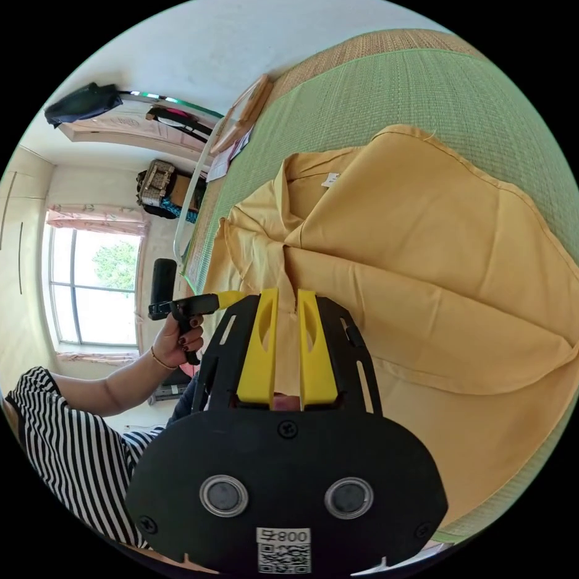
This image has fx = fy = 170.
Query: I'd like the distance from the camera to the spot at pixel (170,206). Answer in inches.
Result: 66.4 in
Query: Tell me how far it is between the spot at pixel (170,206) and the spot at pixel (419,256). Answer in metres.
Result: 2.405 m
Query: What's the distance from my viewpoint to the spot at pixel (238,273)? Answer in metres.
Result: 0.336 m
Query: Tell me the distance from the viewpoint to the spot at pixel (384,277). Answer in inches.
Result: 4.6 in
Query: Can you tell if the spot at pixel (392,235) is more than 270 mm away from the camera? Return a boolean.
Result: false
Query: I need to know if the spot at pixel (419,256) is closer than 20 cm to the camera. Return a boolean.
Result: true
